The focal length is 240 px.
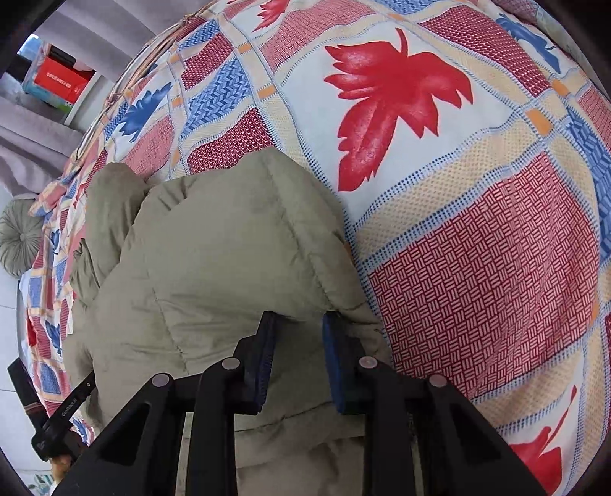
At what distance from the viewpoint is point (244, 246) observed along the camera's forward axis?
0.334ft

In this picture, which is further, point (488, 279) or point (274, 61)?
point (274, 61)

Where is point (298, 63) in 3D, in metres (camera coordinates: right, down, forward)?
(-0.001, -0.179, 0.157)

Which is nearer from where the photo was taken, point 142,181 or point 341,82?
point 341,82

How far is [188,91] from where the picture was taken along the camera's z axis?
237 millimetres

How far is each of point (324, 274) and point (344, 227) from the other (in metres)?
0.048

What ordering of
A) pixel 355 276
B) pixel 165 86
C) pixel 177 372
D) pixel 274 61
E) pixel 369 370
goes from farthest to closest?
pixel 165 86
pixel 274 61
pixel 177 372
pixel 355 276
pixel 369 370

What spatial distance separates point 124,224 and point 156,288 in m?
0.097

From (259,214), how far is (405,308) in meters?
0.080

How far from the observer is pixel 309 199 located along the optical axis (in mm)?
100

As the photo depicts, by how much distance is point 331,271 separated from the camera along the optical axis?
91 mm

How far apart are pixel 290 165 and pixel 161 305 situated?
0.109 metres

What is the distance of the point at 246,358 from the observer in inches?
3.03

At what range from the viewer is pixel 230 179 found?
0.110 meters

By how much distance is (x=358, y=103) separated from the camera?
0.126 m

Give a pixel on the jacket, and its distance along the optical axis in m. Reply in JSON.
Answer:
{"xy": [213, 243], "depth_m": 0.107}

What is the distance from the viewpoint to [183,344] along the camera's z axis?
115 millimetres

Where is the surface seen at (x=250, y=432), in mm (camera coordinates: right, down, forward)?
(-24, 83, 90)

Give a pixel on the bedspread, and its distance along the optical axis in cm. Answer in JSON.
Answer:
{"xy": [477, 248], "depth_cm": 8.3}

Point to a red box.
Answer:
(61, 78)
